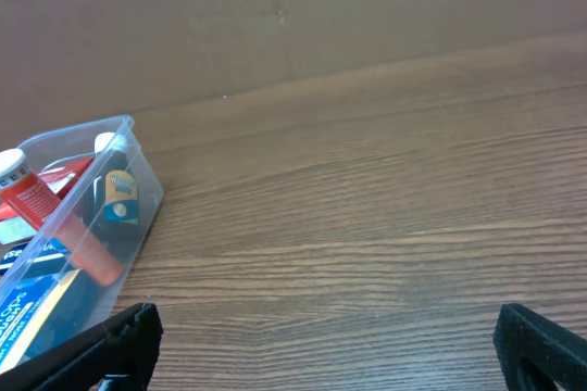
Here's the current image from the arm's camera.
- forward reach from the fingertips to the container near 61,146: 30.8 cm
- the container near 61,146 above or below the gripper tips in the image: Above
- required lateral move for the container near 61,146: Left
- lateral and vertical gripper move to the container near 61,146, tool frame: Left by 29.8 cm; down by 4.3 cm
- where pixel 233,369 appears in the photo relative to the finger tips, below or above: Below
